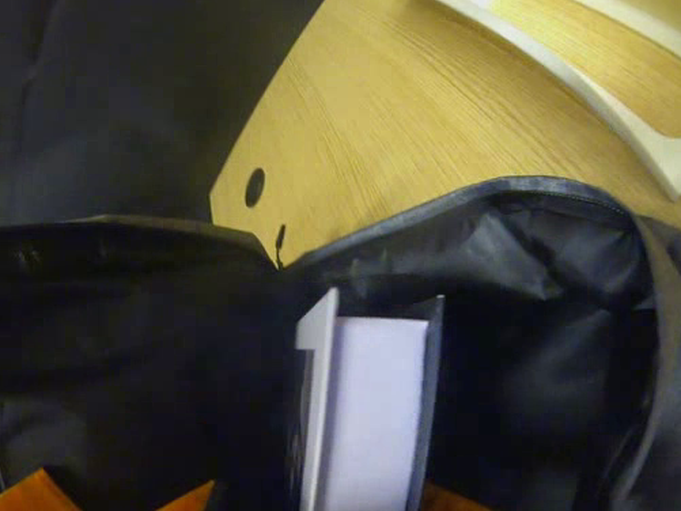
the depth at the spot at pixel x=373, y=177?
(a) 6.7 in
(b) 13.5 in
b
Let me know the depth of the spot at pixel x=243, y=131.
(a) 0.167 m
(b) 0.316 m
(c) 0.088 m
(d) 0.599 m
d
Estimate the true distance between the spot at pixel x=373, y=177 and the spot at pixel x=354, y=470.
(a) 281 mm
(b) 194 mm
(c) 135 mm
a
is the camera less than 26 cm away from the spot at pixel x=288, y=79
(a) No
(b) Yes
a
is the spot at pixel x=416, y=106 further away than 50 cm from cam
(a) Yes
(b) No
b
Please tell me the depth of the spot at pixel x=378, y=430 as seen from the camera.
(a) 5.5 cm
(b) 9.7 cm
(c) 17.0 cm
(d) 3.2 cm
b
